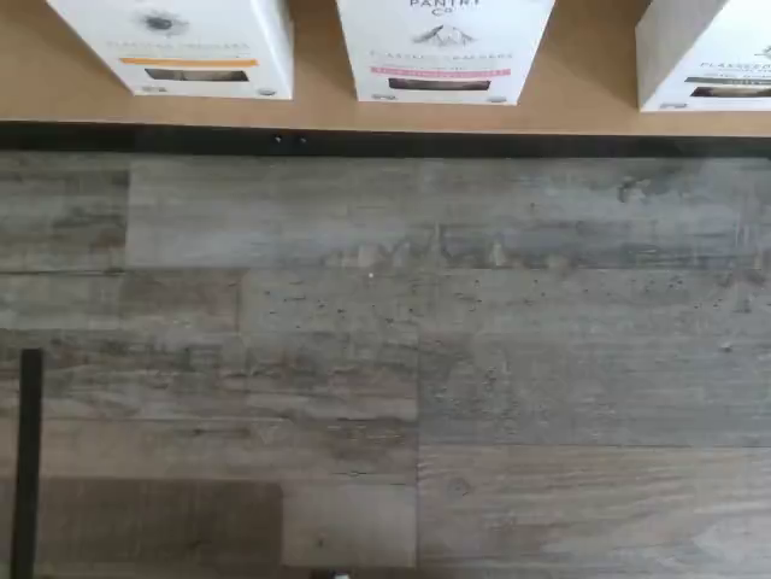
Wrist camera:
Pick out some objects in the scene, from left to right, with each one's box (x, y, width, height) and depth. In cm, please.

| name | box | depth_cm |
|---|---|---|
| black metal bar | [0, 122, 771, 36] | 58.9 |
| black metal bar | [10, 350, 33, 229] | 58.5 |
| white cracker box | [48, 0, 246, 99] | 47.1 |
| white cracker box | [337, 0, 217, 105] | 45.3 |
| white cracker box | [636, 0, 135, 111] | 44.1 |

